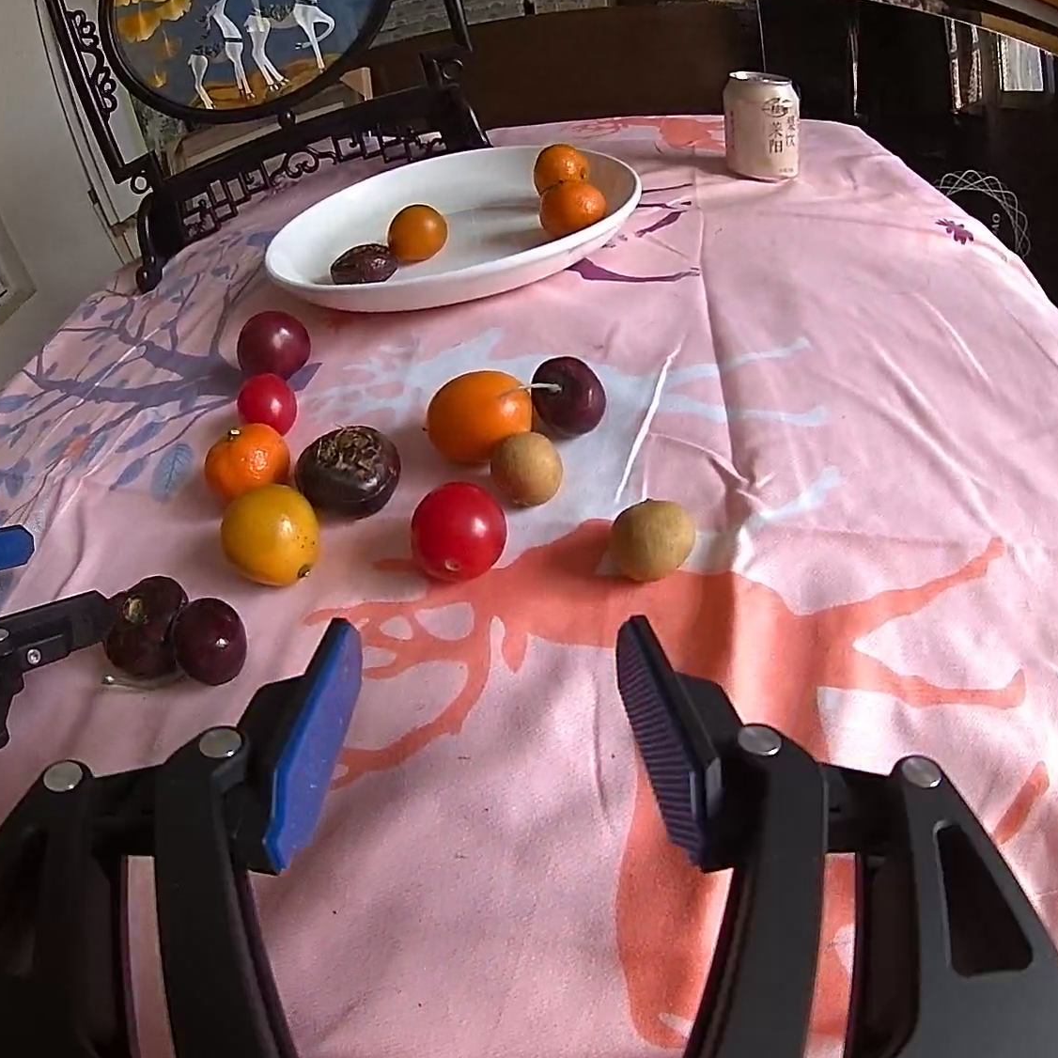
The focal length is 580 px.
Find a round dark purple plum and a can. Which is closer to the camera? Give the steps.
Round dark purple plum: pixel (566, 389), depth ≈ 21.3 cm
Can: pixel (759, 101), depth ≈ 34.8 cm
Compare the depths: 21.3 < 34.8
Closer: round dark purple plum
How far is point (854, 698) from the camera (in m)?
0.131
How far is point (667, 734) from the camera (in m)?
0.084
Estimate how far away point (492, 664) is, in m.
0.167
